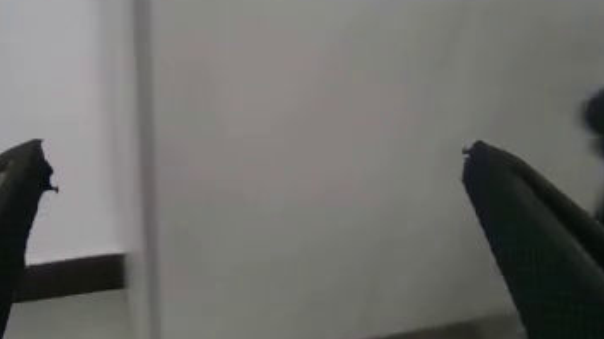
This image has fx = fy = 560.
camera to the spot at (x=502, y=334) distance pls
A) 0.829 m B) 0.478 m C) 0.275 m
A)
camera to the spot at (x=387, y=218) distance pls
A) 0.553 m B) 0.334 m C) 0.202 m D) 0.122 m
A)
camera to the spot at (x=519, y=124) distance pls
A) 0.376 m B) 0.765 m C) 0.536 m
C)
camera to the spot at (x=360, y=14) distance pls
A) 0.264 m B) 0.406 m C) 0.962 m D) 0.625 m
B)
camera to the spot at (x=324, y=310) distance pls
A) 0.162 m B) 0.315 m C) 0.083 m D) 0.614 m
D)
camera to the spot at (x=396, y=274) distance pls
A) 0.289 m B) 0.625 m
B)
